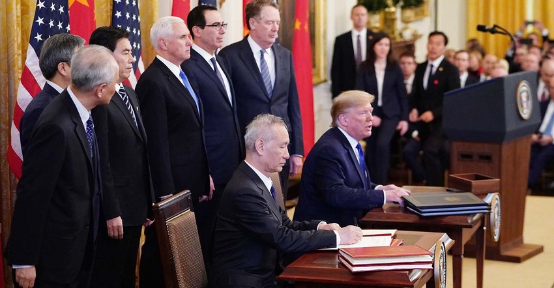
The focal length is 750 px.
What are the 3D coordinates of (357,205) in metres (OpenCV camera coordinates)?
(0.42, 0.32, 3.85)

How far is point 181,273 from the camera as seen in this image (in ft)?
9.81

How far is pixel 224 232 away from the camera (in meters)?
3.08

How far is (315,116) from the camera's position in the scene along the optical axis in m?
8.62

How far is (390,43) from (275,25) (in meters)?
2.91

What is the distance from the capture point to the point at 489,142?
18.2 feet

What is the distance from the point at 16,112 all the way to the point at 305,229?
157 centimetres

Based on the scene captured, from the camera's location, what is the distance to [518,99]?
5.54 m

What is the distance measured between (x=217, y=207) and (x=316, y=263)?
5.77 ft

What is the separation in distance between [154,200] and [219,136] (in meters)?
0.86

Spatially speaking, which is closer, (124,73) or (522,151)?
(124,73)

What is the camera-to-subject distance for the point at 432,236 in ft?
10.5

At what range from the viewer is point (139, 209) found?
356 centimetres

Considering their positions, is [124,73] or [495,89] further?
[495,89]

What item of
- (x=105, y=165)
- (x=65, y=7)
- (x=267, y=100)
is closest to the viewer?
(x=105, y=165)

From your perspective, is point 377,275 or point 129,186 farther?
point 129,186

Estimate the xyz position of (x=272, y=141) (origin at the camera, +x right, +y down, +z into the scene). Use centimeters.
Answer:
(-2, -1, 312)

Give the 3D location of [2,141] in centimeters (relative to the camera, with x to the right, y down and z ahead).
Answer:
(-145, -2, 394)

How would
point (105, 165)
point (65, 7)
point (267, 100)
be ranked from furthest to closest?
1. point (267, 100)
2. point (65, 7)
3. point (105, 165)

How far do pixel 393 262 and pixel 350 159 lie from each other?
1.40m

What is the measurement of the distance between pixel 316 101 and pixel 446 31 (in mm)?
5088

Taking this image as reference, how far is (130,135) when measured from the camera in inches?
137

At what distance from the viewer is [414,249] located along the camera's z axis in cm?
279
